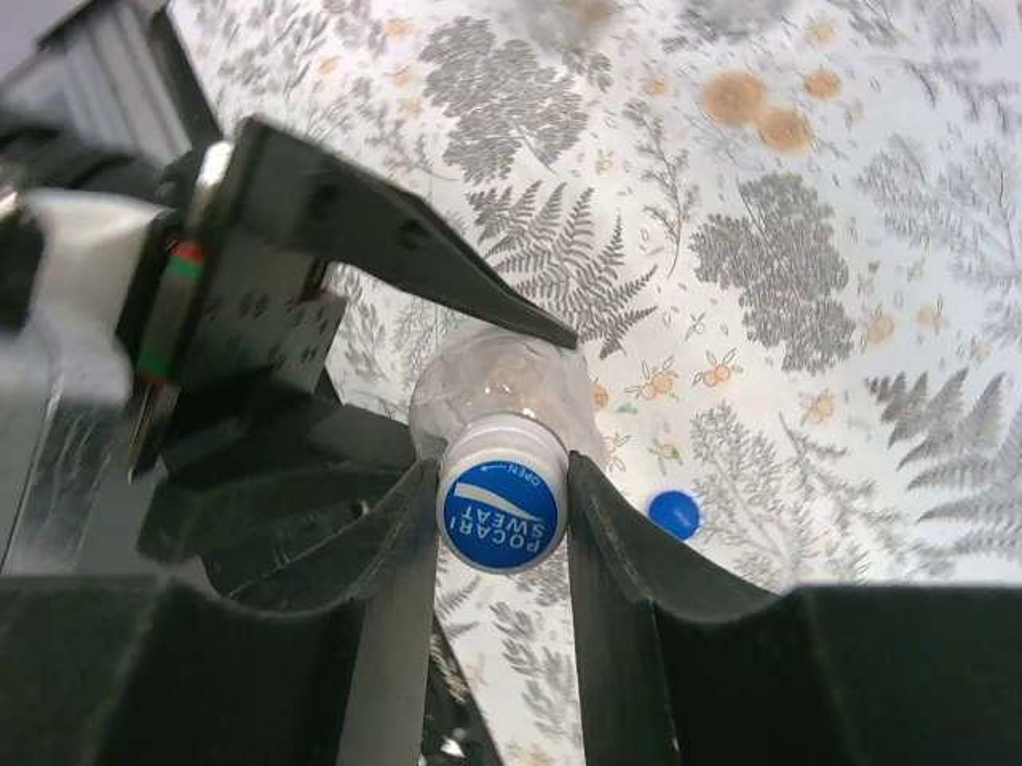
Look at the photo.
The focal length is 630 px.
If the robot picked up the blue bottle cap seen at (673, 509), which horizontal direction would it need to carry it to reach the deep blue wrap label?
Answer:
Left.
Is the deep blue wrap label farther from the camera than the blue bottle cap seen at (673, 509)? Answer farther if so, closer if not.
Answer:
Closer.
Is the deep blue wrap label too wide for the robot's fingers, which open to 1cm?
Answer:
Yes.
